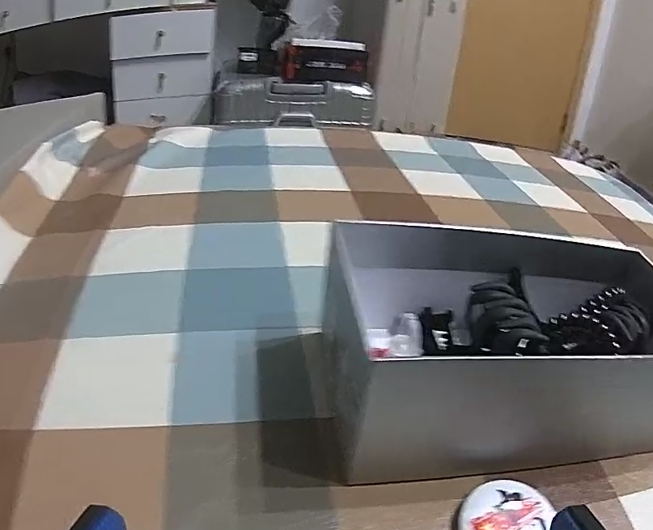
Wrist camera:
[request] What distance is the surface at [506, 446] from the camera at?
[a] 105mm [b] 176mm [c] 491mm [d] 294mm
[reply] b
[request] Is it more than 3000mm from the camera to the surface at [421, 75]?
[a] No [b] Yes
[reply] a
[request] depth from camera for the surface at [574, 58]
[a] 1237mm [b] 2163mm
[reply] b
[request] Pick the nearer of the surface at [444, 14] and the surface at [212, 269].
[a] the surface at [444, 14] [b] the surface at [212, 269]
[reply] b
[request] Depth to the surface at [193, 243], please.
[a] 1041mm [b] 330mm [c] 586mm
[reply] b
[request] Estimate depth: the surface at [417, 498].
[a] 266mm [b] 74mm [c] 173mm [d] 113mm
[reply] c
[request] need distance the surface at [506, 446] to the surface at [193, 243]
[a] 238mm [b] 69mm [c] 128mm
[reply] a
